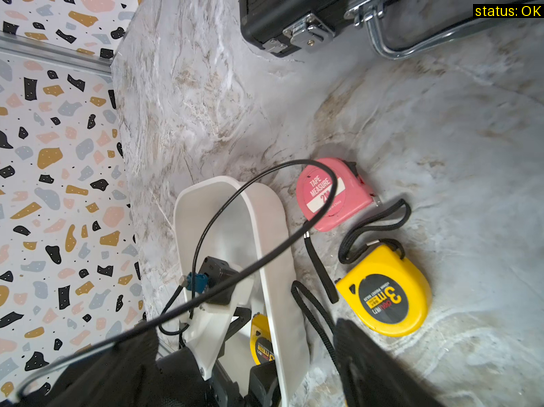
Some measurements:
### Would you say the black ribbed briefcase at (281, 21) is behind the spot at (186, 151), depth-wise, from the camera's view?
No

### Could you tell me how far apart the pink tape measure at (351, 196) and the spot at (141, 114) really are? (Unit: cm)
50.4 cm

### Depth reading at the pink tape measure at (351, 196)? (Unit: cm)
19.9 cm

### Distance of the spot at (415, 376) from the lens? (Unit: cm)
20.5 cm

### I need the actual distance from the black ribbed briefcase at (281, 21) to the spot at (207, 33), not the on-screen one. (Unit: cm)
19.8 cm

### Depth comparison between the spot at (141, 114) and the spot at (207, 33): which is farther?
The spot at (141, 114)

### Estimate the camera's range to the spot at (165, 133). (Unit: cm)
42.9 cm

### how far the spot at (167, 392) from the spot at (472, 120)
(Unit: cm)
28.9 cm

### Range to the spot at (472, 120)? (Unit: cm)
16.5 cm

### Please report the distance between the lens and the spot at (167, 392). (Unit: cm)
17.7 cm

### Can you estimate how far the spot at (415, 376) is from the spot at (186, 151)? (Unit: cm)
39.3 cm

